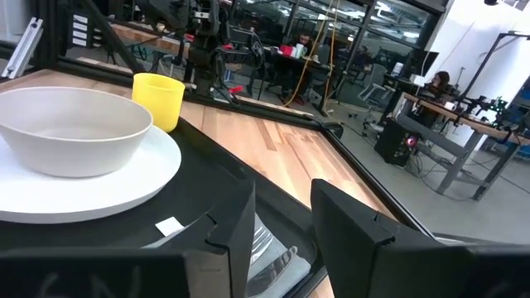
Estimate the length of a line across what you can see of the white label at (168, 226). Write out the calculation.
Physical span: about 2.3 cm
Edge pixels: (160, 230), (178, 222)
Span in the image = sqrt((178 - 160)^2 + (230 - 222)^2) = 20 px
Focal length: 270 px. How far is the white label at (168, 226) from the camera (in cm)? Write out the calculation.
Distance = focal length * physical span / span in the image = 270 * 2.3 / 20 = 31.1 cm
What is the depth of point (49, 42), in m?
0.605
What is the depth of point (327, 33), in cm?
424.1
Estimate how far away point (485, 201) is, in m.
3.059
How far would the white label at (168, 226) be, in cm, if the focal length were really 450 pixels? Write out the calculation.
Distance = focal length * physical span / span in the image = 450 * 2.3 / 20 = 51.8 cm
